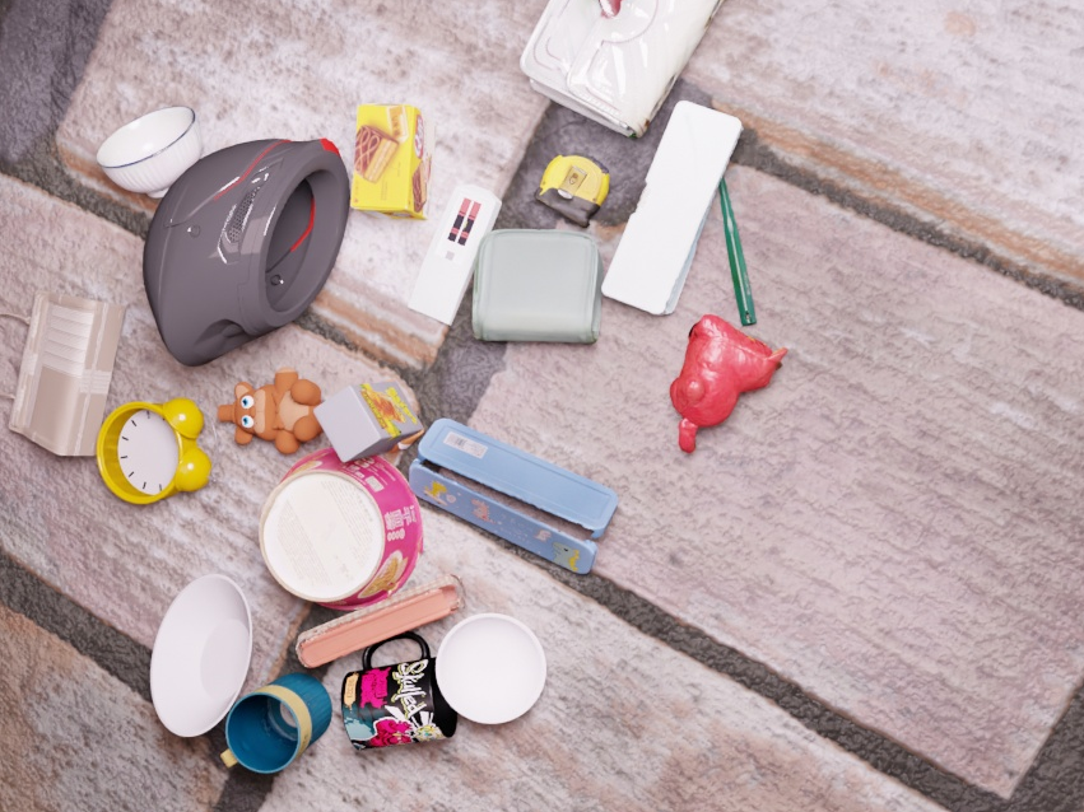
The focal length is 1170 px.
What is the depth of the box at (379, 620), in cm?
122.5
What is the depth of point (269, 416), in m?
1.226
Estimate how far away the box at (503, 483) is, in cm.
119.2
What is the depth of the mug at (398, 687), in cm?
121.4
